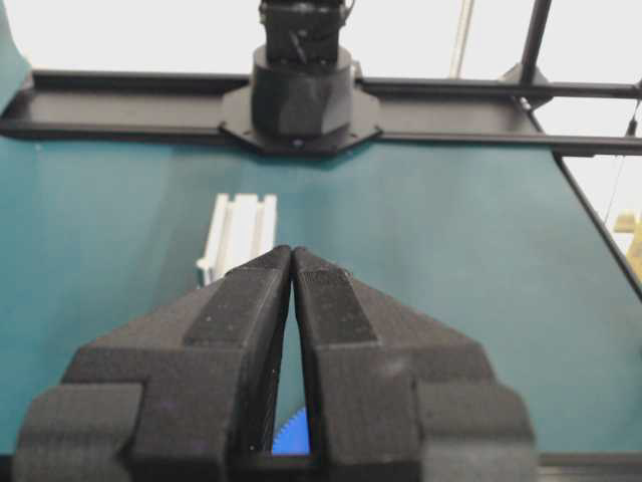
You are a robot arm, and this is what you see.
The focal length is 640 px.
<question>Looking at this photo, what's the depth of the spot at pixel 109,88 (metres)? No need to be exact. Number only.</question>
<answer>0.85</answer>
<question>How far back from the spot at pixel 383,386 is the spot at pixel 581,412 along the optical axis (metres)? No need to be exact. Number only.</question>
<answer>0.32</answer>
<question>In terms of depth, which comes first from the camera: the spot at pixel 432,340 or the spot at pixel 231,295?</question>
<answer>spot at pixel 432,340</answer>
<question>Verify: the spot at pixel 60,134 has smaller depth from the camera than the spot at pixel 143,448. Answer yes or no.</question>
<answer>no</answer>
<question>Tell me the distance between the spot at pixel 581,412 and the spot at pixel 60,134. Report lengths in metres. No need to be exact. Number only.</question>
<answer>0.60</answer>
